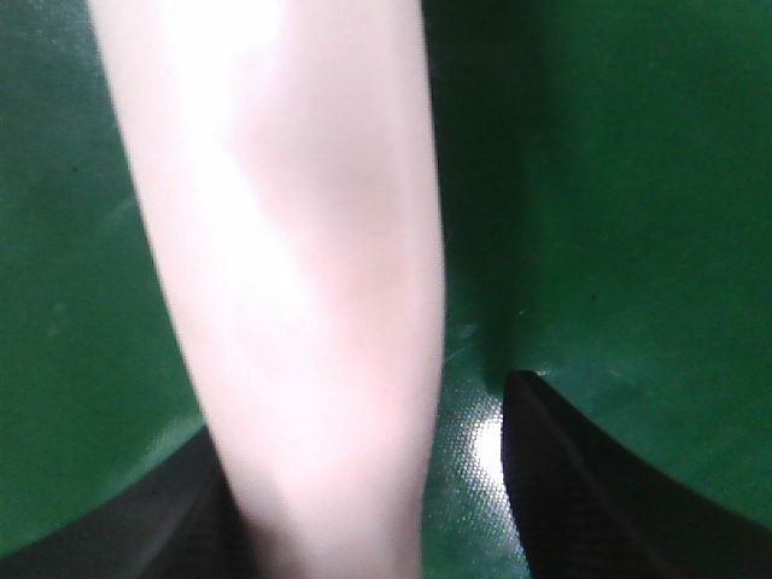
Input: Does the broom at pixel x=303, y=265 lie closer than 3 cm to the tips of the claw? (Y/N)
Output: N
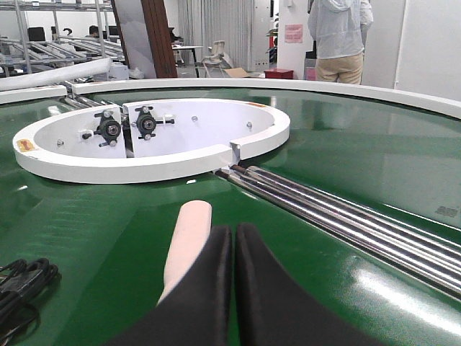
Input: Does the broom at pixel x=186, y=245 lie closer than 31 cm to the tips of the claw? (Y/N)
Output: Y
